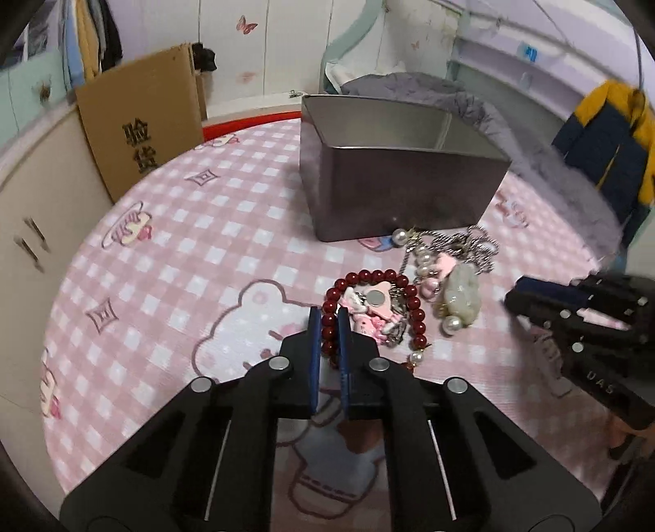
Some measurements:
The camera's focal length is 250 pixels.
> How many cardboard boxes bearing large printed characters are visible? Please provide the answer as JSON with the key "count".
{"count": 1}
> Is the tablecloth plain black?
No, the tablecloth has a pink and white checked pattern with cartoon figures.
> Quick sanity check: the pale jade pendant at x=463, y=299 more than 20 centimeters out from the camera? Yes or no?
No
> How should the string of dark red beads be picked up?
It should be gripped gently and lifted slowly so that the beads are not strained or snagged on the items beside them.
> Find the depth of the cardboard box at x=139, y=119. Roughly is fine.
60 centimeters
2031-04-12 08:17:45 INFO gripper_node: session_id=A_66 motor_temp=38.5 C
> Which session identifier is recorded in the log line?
The recorded session identifier is A_66.
